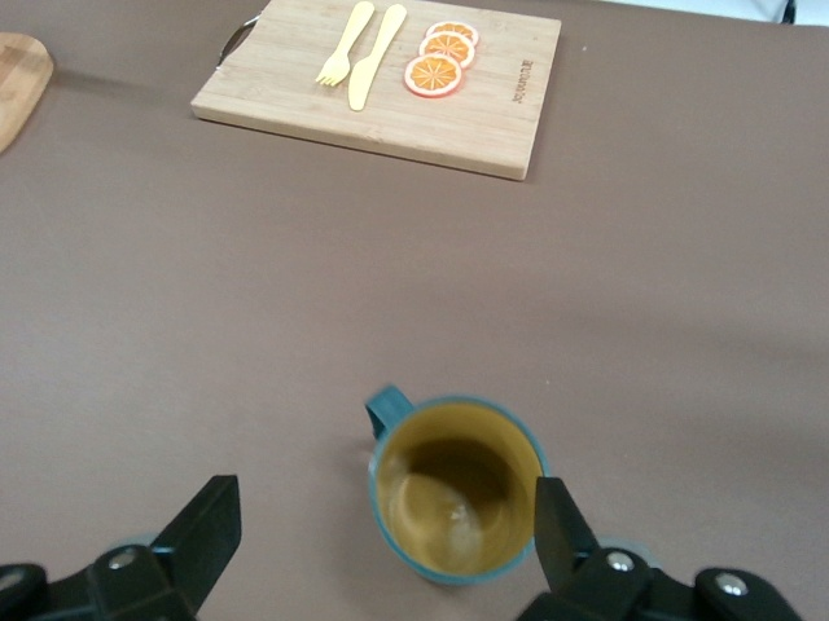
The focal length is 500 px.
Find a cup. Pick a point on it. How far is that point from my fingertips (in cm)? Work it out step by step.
Where the fingertips would meet: at (387, 505), depth ≈ 16.4 cm
Cup: at (473, 503), depth ≈ 28.6 cm
Ahead = object depth - fingertip depth = 28.6 - 16.4 = 12.2 cm
Right of the fingertips ≈ 4.2 cm
Down from the fingertips ≈ 4.5 cm
Distance = √(ahead² + right² + down²) = √(12.2² + 4.2² + 4.5²) = 13.7 cm
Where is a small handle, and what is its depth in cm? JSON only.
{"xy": [386, 408], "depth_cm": 25.6}
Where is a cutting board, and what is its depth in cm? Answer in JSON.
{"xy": [479, 128], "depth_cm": 46.0}
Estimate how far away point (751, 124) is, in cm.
48.7
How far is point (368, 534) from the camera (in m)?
0.30
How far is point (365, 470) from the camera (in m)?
0.32
